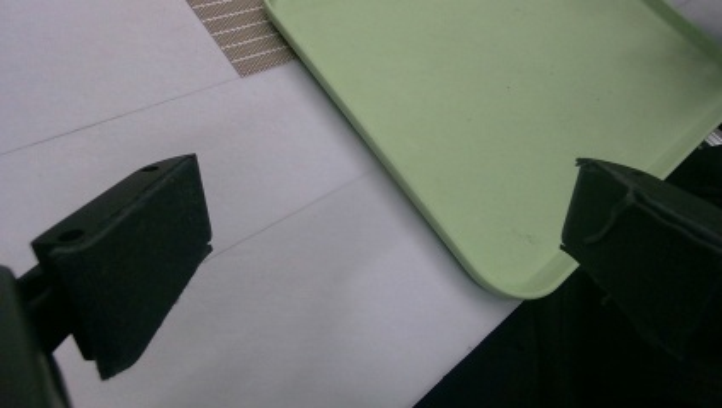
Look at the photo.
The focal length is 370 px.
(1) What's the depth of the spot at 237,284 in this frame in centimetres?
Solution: About 16.8 cm
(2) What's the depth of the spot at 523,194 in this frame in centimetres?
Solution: About 23.0 cm
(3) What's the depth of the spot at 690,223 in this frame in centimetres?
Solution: About 6.0 cm
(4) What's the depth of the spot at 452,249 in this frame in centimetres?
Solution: About 19.8 cm
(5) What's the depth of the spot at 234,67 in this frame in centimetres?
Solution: About 22.3 cm
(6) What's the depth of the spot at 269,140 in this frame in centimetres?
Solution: About 20.6 cm
